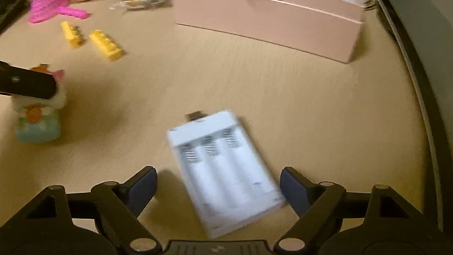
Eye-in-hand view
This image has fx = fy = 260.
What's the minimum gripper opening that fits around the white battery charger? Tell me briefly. Roughly 5.5 centimetres.
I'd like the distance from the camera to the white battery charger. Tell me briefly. Looks like 16.8 centimetres.
